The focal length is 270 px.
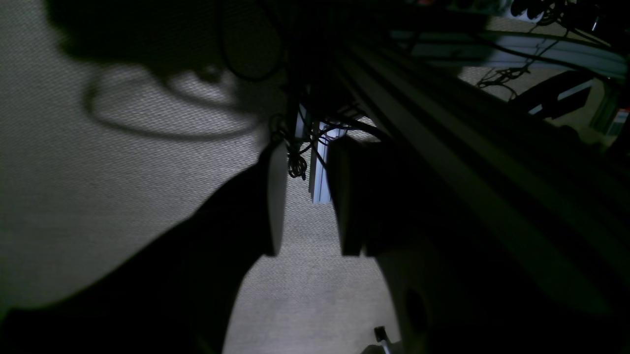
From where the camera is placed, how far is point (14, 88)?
0.32 m

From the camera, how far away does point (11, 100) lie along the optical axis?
1.082 ft
